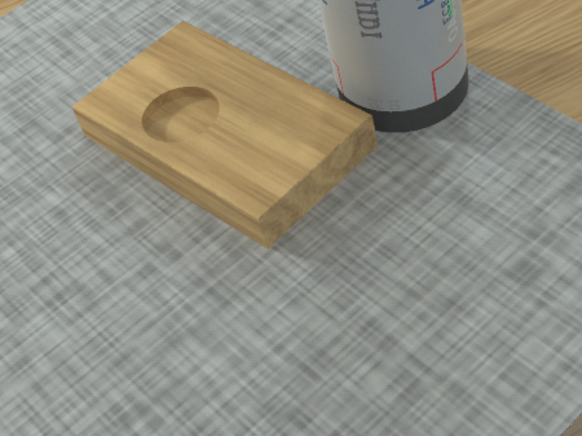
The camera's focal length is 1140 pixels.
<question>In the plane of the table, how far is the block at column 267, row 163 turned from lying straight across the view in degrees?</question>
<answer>43</answer>
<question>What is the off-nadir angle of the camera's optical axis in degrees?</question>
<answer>43</answer>
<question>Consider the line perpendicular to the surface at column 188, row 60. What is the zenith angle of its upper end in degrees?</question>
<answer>0</answer>
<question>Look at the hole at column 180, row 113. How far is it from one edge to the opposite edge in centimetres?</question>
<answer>4.0</answer>
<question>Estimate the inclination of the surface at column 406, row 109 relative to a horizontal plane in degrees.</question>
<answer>89</answer>
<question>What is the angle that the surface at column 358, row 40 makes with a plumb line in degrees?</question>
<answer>0</answer>
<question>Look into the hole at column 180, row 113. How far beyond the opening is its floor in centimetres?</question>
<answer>0.7</answer>
